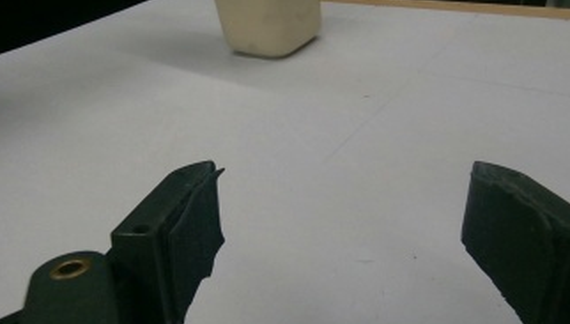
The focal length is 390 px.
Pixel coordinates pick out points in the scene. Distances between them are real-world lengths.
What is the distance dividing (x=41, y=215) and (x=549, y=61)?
0.37m

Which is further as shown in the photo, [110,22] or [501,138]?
[110,22]

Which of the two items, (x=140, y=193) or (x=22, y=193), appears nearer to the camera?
(x=140, y=193)

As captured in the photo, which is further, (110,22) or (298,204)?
(110,22)

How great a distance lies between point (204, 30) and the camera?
0.47m

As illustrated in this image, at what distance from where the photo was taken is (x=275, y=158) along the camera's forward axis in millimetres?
241

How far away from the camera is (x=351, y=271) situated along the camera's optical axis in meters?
0.17

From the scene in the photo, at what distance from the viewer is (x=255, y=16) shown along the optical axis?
0.34 meters

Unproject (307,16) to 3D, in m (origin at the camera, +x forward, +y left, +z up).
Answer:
(0.363, -0.022, 0.135)

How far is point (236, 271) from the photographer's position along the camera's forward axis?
176 millimetres

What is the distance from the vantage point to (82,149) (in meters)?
0.29

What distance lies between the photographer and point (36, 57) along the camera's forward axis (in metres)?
0.49

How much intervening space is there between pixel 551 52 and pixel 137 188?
32.5 cm

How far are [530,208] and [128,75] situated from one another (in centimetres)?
39.1

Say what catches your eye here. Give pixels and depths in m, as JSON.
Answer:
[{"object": "cup", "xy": [268, 7], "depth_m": 0.334}]

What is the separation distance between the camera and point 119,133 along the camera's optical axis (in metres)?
0.30

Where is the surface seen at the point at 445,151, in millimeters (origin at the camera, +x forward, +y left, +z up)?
(219, -94, 6)

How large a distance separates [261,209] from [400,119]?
0.377 feet
